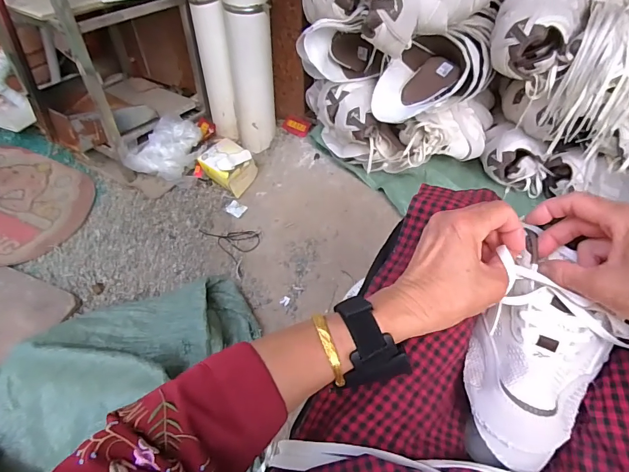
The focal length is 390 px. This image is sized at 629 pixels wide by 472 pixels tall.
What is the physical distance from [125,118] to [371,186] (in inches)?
27.63

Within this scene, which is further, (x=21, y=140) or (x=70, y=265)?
(x=21, y=140)

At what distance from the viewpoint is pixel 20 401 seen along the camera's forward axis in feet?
2.209

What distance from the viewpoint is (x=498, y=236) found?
338 mm

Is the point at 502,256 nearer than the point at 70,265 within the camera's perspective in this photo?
Yes

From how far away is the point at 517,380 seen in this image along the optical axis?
1.066 ft

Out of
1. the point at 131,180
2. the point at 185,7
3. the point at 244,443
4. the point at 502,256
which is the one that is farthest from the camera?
the point at 131,180

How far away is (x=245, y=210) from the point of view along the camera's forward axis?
107.1 centimetres

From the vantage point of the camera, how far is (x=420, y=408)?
0.353 meters

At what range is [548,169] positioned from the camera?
89.3 cm

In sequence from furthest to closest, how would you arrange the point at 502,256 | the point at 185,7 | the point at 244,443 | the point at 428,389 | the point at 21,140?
the point at 21,140, the point at 185,7, the point at 428,389, the point at 502,256, the point at 244,443

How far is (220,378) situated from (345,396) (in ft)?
0.498

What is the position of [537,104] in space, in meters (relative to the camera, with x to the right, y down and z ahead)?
(0.457, -0.270, 0.798)

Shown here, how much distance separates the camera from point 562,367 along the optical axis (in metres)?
0.328

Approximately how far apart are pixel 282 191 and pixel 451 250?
2.655 feet

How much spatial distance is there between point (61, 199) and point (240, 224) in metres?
0.528

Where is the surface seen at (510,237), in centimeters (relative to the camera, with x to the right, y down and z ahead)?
(16.6, 0.1, 32.9)

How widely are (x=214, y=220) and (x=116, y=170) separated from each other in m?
0.368

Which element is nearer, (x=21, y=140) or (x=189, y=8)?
(x=189, y=8)

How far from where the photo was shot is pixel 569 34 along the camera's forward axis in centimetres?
70.6

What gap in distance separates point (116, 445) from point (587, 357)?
14.36 inches

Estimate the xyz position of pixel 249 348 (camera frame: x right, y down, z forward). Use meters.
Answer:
(-0.046, 0.080, 0.279)

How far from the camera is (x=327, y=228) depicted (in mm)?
989
